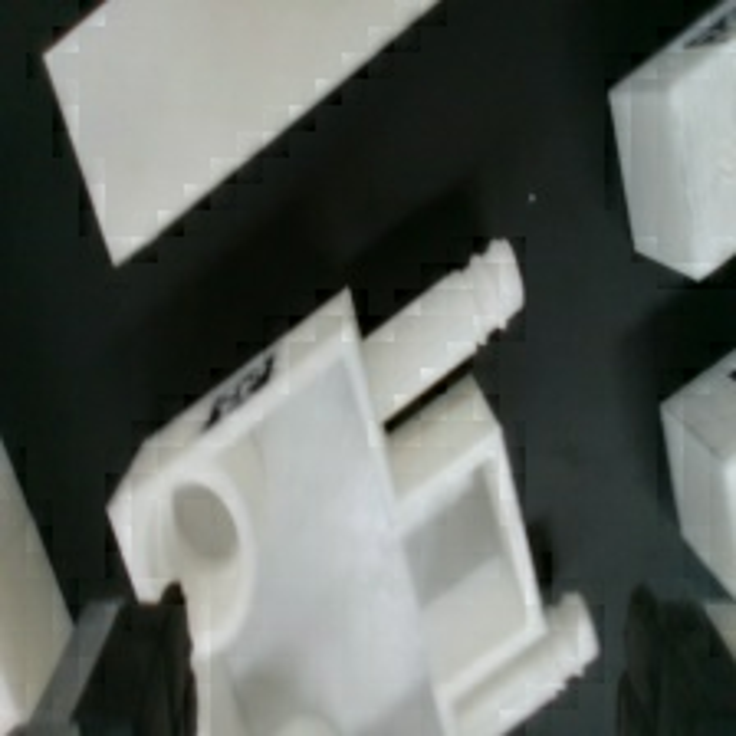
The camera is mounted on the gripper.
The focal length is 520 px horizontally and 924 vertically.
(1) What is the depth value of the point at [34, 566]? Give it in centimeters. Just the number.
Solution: 16.2
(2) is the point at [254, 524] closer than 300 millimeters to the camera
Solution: Yes
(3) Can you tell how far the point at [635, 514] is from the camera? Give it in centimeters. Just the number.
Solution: 18.2
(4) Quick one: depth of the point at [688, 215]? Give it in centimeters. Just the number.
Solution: 13.8
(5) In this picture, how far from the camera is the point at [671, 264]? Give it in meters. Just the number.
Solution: 0.150
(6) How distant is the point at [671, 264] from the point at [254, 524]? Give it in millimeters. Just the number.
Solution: 127
